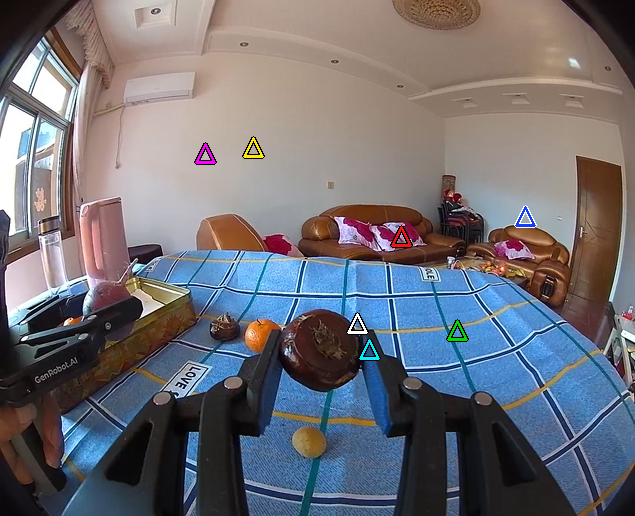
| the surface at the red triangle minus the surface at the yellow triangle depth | 1.3 ft |
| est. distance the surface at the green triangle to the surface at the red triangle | 8.6 ft |
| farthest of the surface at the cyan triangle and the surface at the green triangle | the surface at the green triangle |
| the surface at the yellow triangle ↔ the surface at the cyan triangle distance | 9.1 ft |
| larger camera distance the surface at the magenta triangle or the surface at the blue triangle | the surface at the blue triangle |
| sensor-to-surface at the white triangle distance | 1.1 ft |
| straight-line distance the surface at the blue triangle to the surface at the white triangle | 13.1 ft |
